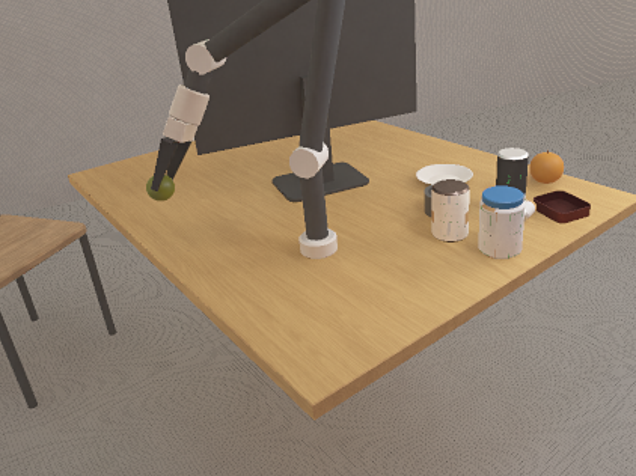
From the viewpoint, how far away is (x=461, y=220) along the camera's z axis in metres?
1.106

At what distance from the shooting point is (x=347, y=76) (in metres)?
1.363

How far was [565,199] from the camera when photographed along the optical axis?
48.57 inches

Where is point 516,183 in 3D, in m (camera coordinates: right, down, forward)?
(0.430, -0.119, 1.200)

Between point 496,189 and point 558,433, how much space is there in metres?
0.914

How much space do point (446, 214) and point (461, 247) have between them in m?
0.073

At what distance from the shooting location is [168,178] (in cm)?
118.9

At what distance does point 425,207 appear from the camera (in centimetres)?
124.1

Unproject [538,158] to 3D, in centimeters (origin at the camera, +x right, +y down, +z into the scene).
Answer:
(52.3, -18.7, 130.3)

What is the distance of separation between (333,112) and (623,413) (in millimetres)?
1209

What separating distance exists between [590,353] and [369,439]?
80.7cm

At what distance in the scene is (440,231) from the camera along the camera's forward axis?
1.123 meters

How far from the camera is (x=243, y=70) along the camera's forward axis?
4.161 ft

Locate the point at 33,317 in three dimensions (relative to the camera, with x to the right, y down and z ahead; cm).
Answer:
(-112.4, 31.0, 236.5)

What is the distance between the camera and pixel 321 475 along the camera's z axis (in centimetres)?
157.2

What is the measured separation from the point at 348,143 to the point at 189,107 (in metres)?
0.684

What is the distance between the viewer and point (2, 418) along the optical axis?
6.260 ft

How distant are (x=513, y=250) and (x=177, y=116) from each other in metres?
0.699
